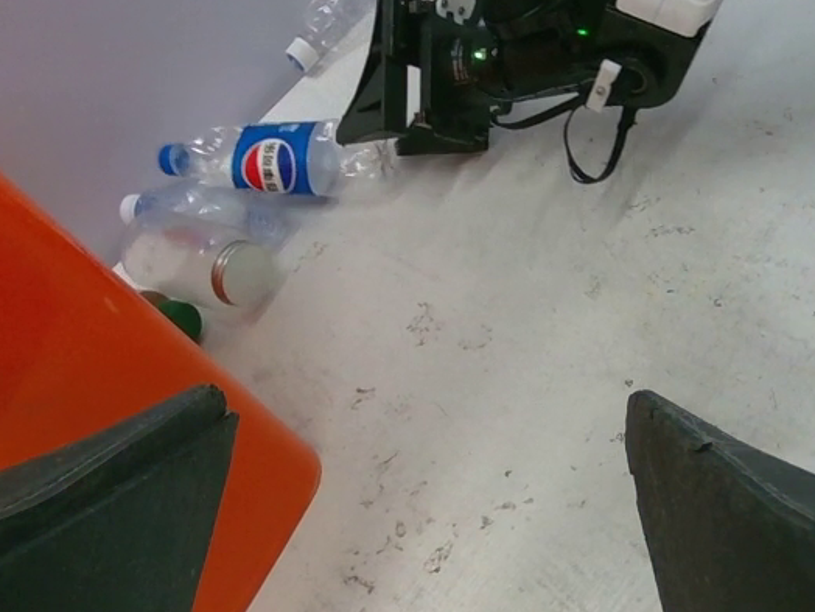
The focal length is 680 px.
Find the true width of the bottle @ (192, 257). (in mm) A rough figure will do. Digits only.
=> 71
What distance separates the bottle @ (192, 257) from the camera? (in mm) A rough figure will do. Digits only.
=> 566
